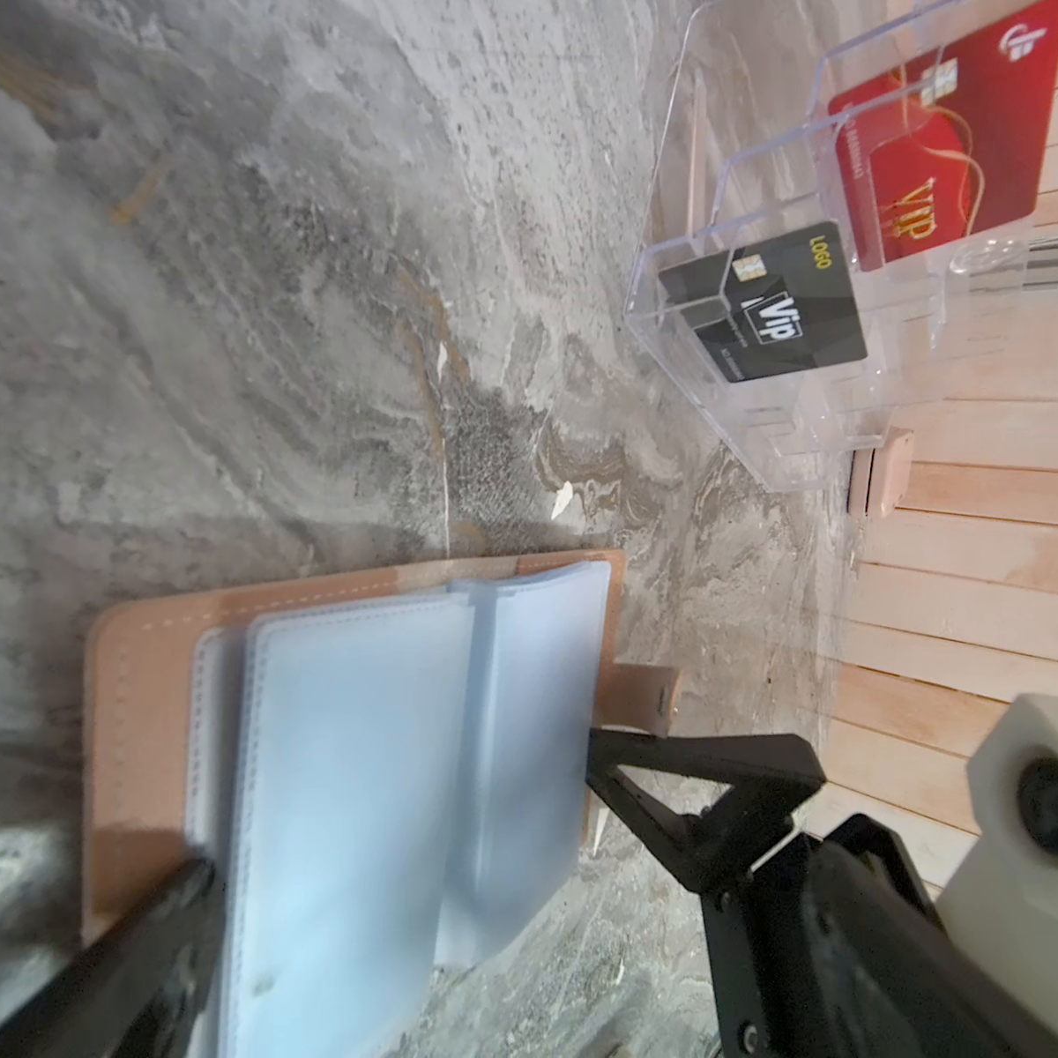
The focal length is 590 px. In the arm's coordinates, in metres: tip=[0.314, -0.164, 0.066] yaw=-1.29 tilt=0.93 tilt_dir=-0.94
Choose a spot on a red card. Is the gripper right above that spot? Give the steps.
Red card: pixel (942, 156)
Spot straight below the gripper: (365, 789)
Gap right in the image ≈ 0.179 m
Gap up in the image ≈ 0.144 m
Image right, in the arm's axes = (cos(yaw), sin(yaw)) = (cos(-1.29), sin(-1.29)) = (0.277, -0.961)
Image up, in the arm's axes = (-sin(yaw), cos(yaw)) = (0.961, 0.277)
Move = gap right × image right + gap up × image up = 0.179 × (0.277, -0.961) + 0.144 × (0.961, 0.277) = (0.188, -0.132) m
Goal = tip + move = (0.314, -0.164) + (0.188, -0.132) = (0.502, -0.296) m
Distance to move = √(0.188² + (-0.132)²) = 0.230 m
Lined up (within 0.02 m)? 0.230 ≥ 0.02, so no
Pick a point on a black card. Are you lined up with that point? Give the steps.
Black card: pixel (794, 324)
Spot straight below the gripper: (365, 789)
Gap right in the image ≈ 0.175 m
Gap up in the image ≈ 0.099 m
Image right, in the arm's axes = (cos(yaw), sin(yaw)) = (cos(-1.29), sin(-1.29)) = (0.277, -0.961)
Image up, in the arm's axes = (-sin(yaw), cos(yaw)) = (0.961, 0.277)
Move = gap right × image right + gap up × image up = 0.175 × (0.277, -0.961) + 0.099 × (0.961, 0.277) = (0.144, -0.141) m
Goal = tip + move = (0.314, -0.164) + (0.144, -0.141) = (0.458, -0.305) m
Distance to move = √(0.144² + (-0.141)²) = 0.202 m
Lined up (within 0.02 m)? 0.202 ≥ 0.02, so no
